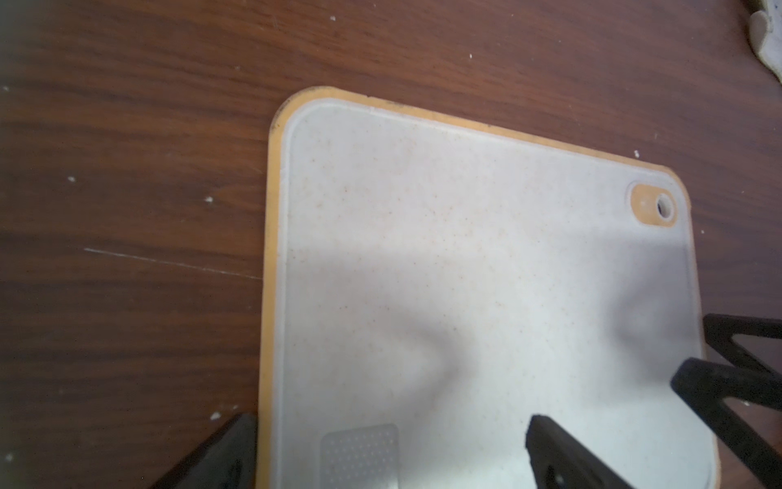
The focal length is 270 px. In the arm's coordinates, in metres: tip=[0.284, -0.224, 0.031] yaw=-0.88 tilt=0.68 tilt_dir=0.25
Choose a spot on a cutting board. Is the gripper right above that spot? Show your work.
Cutting board: pixel (482, 276)
Spot straight below the gripper: (378, 402)
Error right in the picture ~ 0.049 m
Error up in the picture ~ 0.049 m
Picture right, in the arm's axes = (cos(yaw), sin(yaw)) = (cos(-0.88), sin(-0.88)) = (0.637, -0.771)
Picture up, in the arm's axes = (-sin(yaw), cos(yaw)) = (0.771, 0.637)
Move = error right * picture right + error up * picture up = 0.049 * (0.637, -0.771) + 0.049 * (0.771, 0.637) = (0.069, -0.007) m
New position = tip + move = (0.284, -0.224) + (0.069, -0.007) = (0.353, -0.231) m
Length of the move = sqrt(0.069**2 + (-0.007)**2) = 0.069 m
Lined up (within 0.02 m)? 0.069 >= 0.02, so no
